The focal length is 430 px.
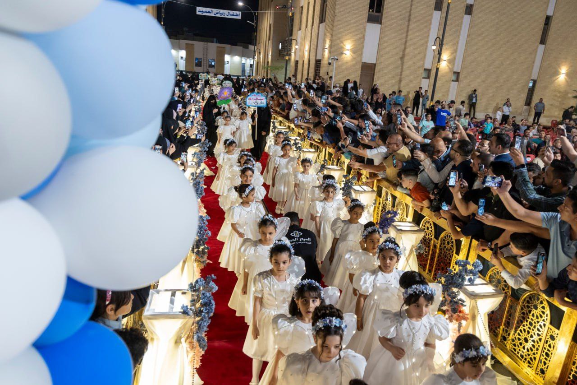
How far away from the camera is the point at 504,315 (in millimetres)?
4324

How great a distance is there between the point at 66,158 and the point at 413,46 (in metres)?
26.2

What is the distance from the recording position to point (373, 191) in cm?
723

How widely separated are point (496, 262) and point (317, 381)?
93.3 inches

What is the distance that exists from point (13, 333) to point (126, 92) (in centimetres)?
78

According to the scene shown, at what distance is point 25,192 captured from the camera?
48.0 inches

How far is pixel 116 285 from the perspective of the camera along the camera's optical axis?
153 cm

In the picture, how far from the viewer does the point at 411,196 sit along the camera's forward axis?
6133 millimetres

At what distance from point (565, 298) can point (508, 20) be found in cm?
2676

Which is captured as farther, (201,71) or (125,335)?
(201,71)

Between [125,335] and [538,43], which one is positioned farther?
[538,43]

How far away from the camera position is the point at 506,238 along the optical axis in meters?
4.40

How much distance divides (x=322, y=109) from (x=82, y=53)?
358 inches

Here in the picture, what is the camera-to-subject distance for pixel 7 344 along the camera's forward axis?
3.88 ft

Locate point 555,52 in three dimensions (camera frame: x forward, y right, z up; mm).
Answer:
(26531, 16547, 8658)

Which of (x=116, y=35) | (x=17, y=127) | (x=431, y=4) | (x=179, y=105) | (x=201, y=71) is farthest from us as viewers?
(x=201, y=71)

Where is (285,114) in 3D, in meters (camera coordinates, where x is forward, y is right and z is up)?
(16.53, -0.13, 2.99)

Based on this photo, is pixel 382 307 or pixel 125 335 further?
pixel 382 307

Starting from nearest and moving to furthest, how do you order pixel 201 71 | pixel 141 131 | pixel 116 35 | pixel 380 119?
pixel 116 35, pixel 141 131, pixel 380 119, pixel 201 71

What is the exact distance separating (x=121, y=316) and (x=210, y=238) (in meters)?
5.06

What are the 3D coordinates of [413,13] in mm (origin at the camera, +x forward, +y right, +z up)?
(24312, 7076, 10160)

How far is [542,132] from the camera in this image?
51.4 feet

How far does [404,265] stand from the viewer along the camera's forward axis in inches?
221
